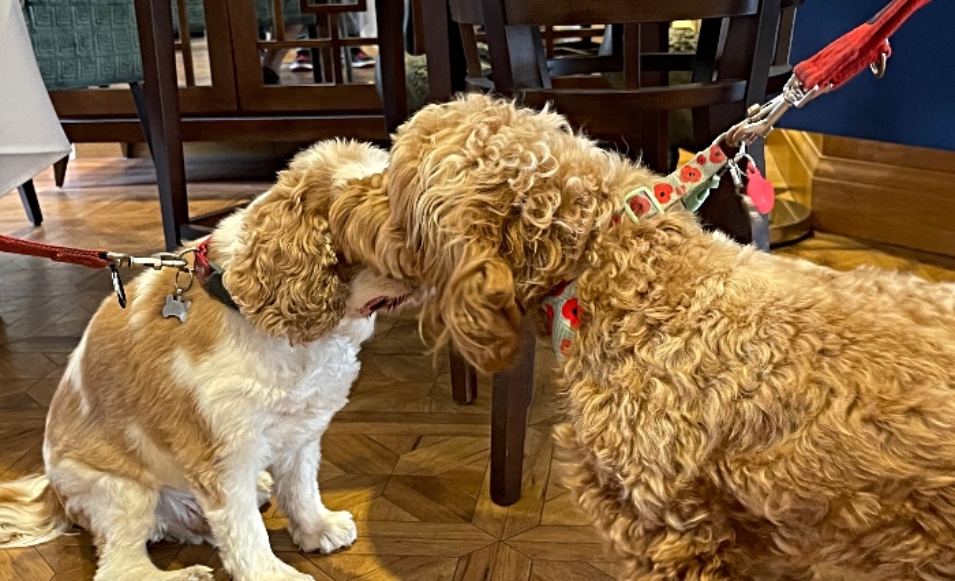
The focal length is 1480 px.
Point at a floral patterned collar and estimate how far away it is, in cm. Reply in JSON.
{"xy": [636, 210], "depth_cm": 108.7}
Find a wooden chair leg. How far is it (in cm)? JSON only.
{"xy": [512, 420], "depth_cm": 148.8}
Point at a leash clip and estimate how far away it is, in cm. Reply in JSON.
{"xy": [150, 261], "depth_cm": 130.8}
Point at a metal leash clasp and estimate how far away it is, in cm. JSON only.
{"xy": [771, 112], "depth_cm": 115.1}
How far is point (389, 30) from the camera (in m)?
1.88
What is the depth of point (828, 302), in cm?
102.9
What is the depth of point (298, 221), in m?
1.22
